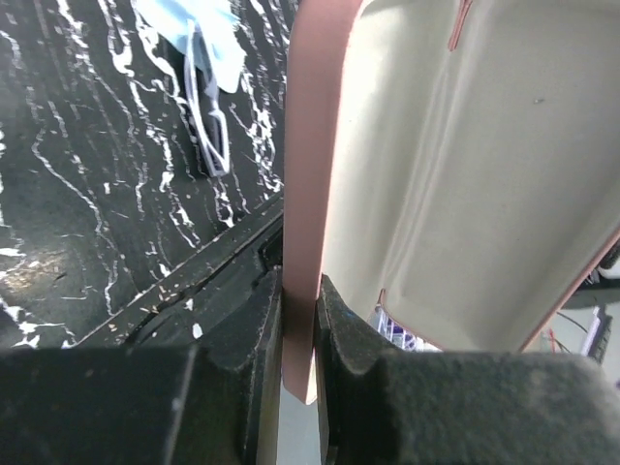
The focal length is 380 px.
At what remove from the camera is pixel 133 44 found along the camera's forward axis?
323 mm

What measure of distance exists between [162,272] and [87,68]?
17.2cm

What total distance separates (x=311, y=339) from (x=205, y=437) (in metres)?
0.085

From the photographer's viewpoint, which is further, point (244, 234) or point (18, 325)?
point (244, 234)

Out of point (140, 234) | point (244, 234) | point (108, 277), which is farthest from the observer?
point (244, 234)

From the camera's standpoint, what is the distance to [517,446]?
0.095 ft

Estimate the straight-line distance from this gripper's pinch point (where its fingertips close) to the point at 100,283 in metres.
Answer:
0.202

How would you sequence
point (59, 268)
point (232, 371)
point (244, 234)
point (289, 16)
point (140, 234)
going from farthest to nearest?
point (289, 16), point (244, 234), point (140, 234), point (59, 268), point (232, 371)

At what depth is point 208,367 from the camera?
0.040m

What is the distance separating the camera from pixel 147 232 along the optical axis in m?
0.325

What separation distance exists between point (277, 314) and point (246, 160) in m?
0.378

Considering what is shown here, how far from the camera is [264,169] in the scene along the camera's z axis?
1.615 feet

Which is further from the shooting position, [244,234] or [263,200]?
[263,200]

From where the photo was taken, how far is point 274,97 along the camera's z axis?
0.526 metres

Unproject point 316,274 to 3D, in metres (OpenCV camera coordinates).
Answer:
(0.004, 0.011, 0.110)

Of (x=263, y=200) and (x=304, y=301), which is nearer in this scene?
(x=304, y=301)

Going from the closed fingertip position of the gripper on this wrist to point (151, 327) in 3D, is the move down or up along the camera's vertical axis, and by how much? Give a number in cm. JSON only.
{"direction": "down", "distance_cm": 6.2}

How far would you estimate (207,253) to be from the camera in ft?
1.289

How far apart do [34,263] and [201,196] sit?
0.170m

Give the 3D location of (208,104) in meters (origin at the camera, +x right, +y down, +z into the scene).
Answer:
(-0.100, -0.140, 0.403)

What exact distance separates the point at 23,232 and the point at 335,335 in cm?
24.4

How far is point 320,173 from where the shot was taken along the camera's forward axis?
8.7cm

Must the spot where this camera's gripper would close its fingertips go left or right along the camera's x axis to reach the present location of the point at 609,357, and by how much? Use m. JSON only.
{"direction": "right", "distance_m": 0.502}

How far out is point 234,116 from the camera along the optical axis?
17.45 inches

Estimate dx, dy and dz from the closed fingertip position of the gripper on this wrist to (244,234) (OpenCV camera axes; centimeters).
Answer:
(-6.7, -1.9, 30.1)

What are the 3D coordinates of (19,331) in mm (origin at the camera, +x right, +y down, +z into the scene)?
(-177, 60, 234)

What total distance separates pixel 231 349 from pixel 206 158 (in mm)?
329
